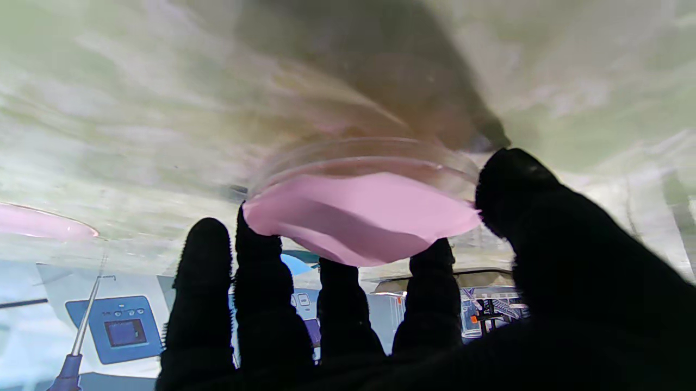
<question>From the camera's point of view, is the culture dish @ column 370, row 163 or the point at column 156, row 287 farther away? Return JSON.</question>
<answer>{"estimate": "point at column 156, row 287"}</answer>
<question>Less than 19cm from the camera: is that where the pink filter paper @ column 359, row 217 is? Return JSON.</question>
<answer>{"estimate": true}</answer>
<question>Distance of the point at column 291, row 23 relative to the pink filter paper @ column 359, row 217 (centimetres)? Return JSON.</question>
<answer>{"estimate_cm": 5.7}</answer>
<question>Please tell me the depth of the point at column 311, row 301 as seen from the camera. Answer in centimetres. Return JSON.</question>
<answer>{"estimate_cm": 73.7}</answer>
